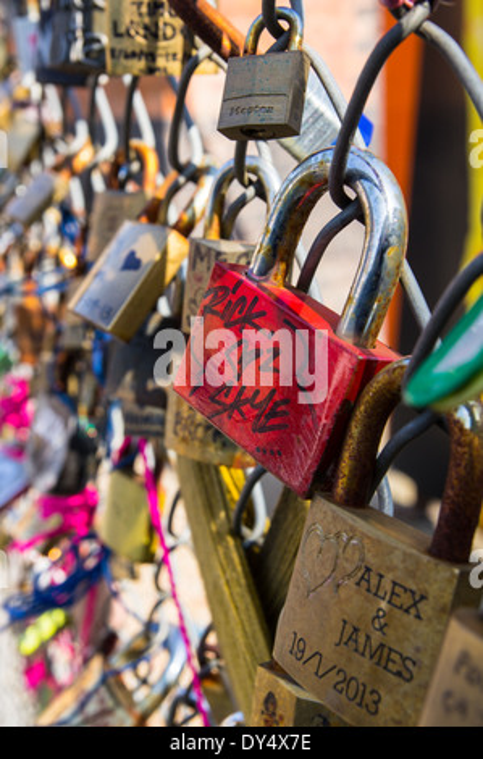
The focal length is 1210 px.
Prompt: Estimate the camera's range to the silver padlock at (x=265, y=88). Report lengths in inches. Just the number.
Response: 9.9

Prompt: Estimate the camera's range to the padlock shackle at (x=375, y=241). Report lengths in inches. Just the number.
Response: 9.3

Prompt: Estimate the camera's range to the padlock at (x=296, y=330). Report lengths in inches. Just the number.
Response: 9.4

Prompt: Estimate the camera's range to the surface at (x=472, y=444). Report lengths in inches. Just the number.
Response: 8.5

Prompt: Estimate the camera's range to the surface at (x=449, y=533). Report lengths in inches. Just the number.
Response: 8.5

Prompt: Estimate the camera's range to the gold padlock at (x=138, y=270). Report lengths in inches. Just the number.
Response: 13.3

